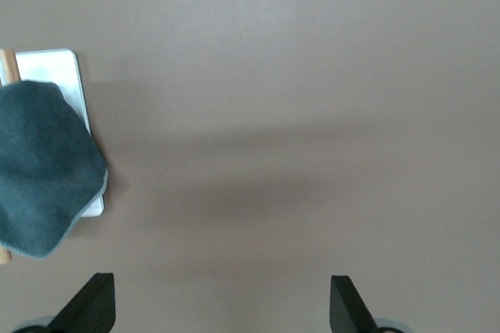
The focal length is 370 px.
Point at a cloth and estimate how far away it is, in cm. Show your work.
Pixel: (33, 162)
Edges: (10, 85), (58, 245)
Apparent span = sqrt((58 - 10)**2 + (245 - 85)**2) = 167 px
True span ~ 20.0 cm
Distance from the camera = focal length * true span / apparent span = 370 * 20.0 / 167 = 44.3 cm
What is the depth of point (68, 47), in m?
0.491
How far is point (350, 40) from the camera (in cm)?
48.8
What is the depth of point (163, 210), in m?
0.545
